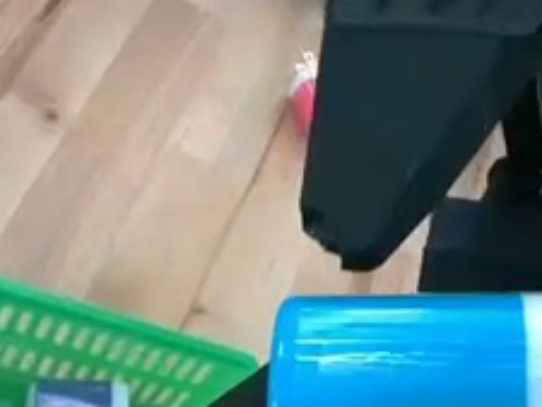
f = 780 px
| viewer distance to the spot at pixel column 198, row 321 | 15.1 in |
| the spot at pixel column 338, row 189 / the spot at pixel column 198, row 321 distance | 11.5 in |
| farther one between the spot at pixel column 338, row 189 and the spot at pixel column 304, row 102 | The spot at pixel column 304, row 102 |
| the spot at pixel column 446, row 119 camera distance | 3.8 in |
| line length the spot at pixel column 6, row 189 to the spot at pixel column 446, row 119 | 12.4 in |
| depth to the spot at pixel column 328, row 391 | 3.1 in |
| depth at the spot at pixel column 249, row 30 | 19.7 in |
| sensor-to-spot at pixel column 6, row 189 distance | 15.0 in |
